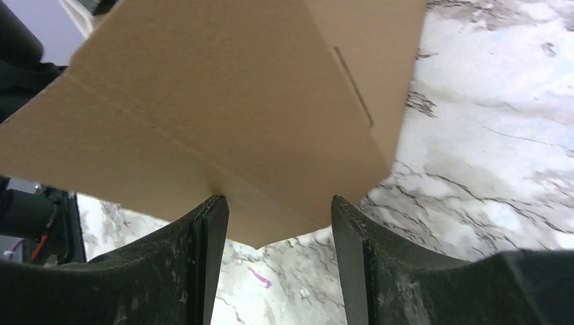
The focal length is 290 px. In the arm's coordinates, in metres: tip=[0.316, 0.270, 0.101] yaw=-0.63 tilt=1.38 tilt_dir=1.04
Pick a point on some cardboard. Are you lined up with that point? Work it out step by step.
Cardboard: pixel (232, 98)
Where the gripper would land if it went straight down: (338, 238)
Gap right in the image ~ 0.014 m, ignoring height (the point only appears left of the landing spot because of the viewpoint)
Gap up in the image ~ 0.019 m
Image right, in the arm's axes = (cos(yaw), sin(yaw)) = (cos(-0.63), sin(-0.63)) = (0.808, -0.589)
Image up, in the arm's axes = (-sin(yaw), cos(yaw)) = (0.589, 0.808)
Move = gap right * image right + gap up * image up = 0.014 * (0.808, -0.589) + 0.019 * (0.589, 0.808) = (0.023, 0.007) m
Goal = tip + move = (0.316, 0.270) + (0.023, 0.007) = (0.339, 0.277) m
Length of the move = sqrt(0.023**2 + 0.007**2) = 0.024 m
Lined up (within 0.02 m)? 0.024 >= 0.02, so no
